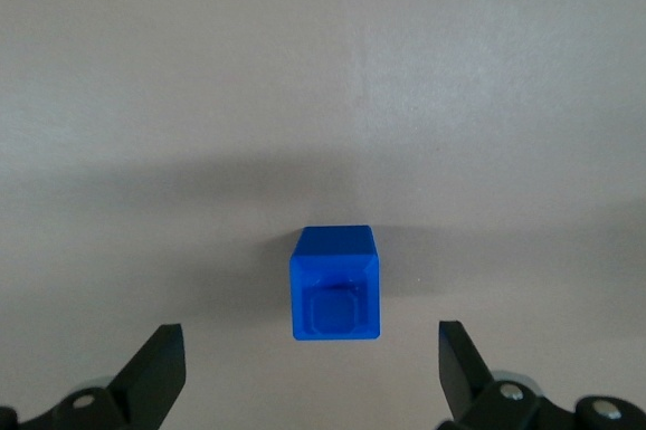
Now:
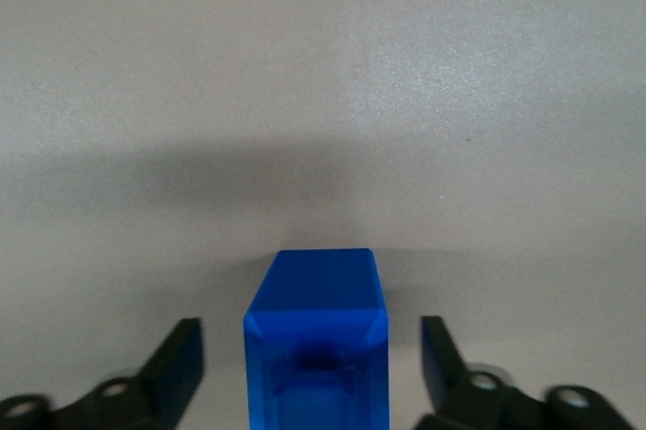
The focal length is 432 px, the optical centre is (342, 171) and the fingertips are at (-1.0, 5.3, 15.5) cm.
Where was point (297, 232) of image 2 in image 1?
[317, 214]
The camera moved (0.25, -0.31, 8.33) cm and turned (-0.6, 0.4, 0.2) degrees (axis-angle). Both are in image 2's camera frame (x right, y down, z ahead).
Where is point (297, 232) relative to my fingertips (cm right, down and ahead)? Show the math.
Match in image 1: (317, 214)
Lens distortion: small
With the camera's turn undone = (317, 214) rotated by (0.6, -0.4, -0.2) degrees = (314, 210)
Shift in y = 210 − 232 = -22 px
Pixels from centre = 210 − 171 = 39 px
Depth = (focal length × move down − pixels from centre × move ahead) ÷ shift = (432 × (-0.31) − 39 × 8.33) ÷ (-22) = (-133.92 − 324.87) ÷ (-22) = -458.79 ÷ (-22) = 20.9 cm
Right of the camera = (x − centre x) × depth ÷ focal length = (297 − 342) × 20.9 ÷ 432 = -2.2 cm
Down from the camera = (y − centre y) × depth ÷ focal length = (232 − 171) × 20.9 ÷ 432 = 3.0 cm
Offset = (right, down, depth) − fingertips = (-2.2, 3.0, 20.9) − (-1.0, 5.3, 15.5) = (-1.2, -2.3, 5.4) cm
Between the fingers? no
